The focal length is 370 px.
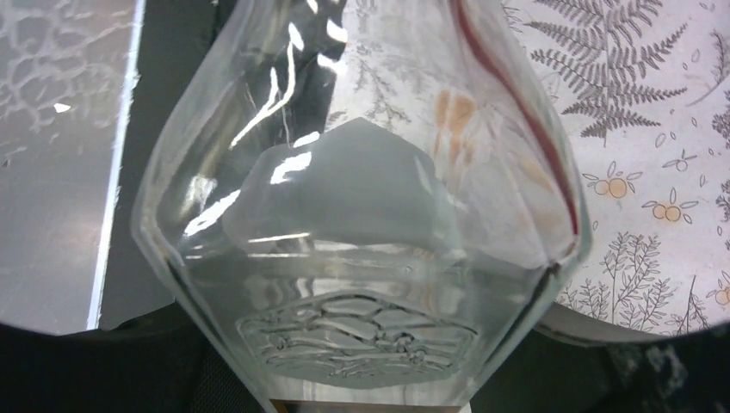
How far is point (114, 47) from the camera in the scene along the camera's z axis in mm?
287

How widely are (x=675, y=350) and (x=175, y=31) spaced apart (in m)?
0.34

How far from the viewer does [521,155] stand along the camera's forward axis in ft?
0.83

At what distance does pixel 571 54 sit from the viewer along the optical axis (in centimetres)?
25.0

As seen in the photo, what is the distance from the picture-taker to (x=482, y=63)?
258 millimetres

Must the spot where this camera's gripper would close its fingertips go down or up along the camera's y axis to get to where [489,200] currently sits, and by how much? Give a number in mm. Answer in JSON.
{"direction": "up", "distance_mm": 25}

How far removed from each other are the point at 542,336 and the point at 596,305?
0.21 metres

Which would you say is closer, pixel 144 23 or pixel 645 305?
pixel 645 305

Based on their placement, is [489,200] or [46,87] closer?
[489,200]

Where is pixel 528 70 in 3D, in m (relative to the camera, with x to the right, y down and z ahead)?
(0.109, -0.095, 0.251)

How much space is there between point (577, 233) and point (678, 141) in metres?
0.09

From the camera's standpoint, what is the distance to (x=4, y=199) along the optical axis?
0.952ft

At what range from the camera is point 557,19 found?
0.827ft

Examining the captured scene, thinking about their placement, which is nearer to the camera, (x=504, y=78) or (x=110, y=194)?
(x=504, y=78)

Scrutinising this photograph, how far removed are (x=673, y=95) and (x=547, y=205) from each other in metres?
0.11

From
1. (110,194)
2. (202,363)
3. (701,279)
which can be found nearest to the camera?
(202,363)

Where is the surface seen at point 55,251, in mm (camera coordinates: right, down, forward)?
(-240, 31, 282)

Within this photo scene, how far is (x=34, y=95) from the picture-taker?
0.961 ft

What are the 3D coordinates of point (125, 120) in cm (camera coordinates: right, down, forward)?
(-18.6, -6.9, 28.1)

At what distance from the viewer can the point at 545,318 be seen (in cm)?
8.2

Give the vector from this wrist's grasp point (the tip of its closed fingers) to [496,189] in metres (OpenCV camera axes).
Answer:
(0.086, -0.032, 0.099)

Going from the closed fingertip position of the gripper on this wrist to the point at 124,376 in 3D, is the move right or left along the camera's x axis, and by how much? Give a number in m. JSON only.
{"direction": "left", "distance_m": 0.034}

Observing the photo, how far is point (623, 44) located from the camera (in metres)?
0.25

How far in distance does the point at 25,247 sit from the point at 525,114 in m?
0.39

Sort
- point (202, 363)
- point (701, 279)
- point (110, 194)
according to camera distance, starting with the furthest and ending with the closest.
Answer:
1. point (110, 194)
2. point (701, 279)
3. point (202, 363)

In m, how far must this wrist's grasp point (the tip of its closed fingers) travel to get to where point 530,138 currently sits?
0.17
